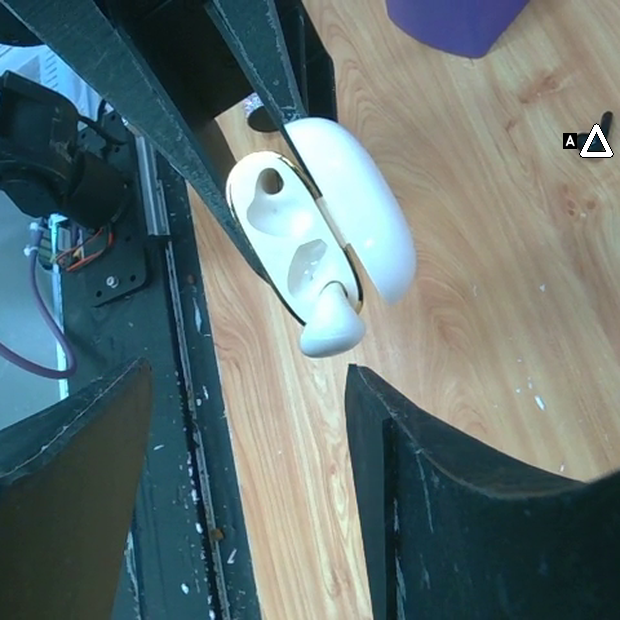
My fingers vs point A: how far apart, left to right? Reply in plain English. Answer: My estimate is 0.207 m right.
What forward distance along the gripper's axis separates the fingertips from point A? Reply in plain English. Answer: That'd be 0.214 m.
